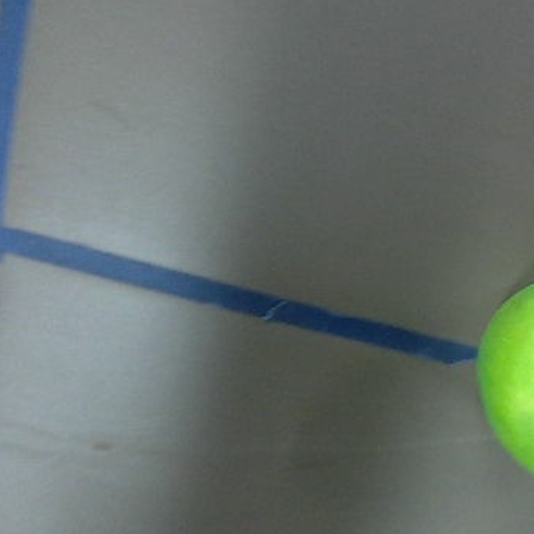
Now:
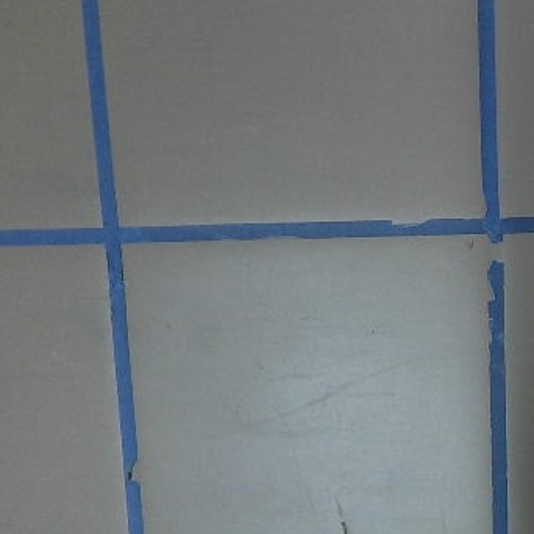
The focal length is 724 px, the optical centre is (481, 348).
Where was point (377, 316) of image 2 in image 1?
out of view
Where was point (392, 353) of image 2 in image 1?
out of view
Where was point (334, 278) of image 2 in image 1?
out of view
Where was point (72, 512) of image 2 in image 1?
out of view
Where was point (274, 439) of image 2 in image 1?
out of view
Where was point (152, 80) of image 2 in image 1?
out of view
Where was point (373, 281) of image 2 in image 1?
out of view
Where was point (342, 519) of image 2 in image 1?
out of view
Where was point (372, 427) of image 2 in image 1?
out of view
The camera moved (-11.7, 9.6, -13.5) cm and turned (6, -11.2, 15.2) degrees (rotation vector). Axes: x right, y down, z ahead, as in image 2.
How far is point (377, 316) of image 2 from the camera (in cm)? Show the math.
In image 1: out of view, so can't triangulate
Depth ≈ 45.6 cm
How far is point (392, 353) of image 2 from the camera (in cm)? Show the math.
In image 1: out of view, so can't triangulate
Depth ≈ 45.9 cm
